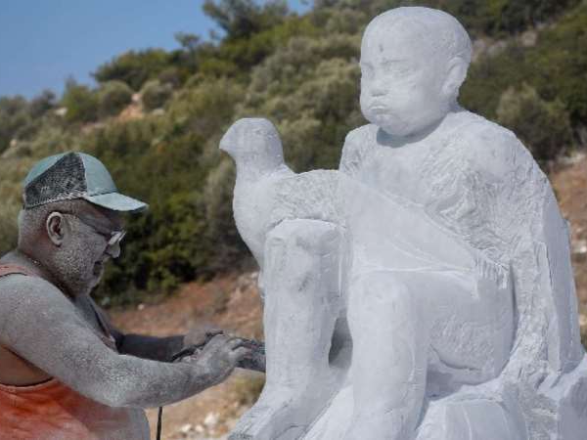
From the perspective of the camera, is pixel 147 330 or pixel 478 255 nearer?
pixel 478 255

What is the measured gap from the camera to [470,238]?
3150 millimetres

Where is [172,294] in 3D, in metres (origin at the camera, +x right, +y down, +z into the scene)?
(-1.72, 1.07, 13.86)

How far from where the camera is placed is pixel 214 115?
1806cm

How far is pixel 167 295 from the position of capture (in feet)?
45.4

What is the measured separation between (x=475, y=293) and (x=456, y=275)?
0.09m

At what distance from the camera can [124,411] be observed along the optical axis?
313 centimetres

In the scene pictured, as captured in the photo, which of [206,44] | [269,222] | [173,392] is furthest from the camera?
[206,44]

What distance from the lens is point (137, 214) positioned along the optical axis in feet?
45.3

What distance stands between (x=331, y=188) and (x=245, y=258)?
10.4 meters

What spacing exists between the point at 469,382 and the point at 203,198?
1103 cm

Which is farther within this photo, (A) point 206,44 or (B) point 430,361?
(A) point 206,44

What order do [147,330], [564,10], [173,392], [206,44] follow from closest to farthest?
[173,392], [147,330], [564,10], [206,44]

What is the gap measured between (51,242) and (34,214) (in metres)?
0.10

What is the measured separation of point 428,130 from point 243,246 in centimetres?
1029

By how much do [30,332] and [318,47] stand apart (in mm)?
17013

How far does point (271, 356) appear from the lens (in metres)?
3.06

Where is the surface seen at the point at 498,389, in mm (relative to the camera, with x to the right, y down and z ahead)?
(649, 537, 3079)

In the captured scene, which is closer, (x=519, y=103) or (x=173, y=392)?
(x=173, y=392)

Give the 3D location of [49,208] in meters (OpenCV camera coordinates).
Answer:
(-0.77, -0.04, 3.05)

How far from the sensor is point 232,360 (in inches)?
119

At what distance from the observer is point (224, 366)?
3.00 m

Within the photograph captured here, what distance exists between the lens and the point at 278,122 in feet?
52.1
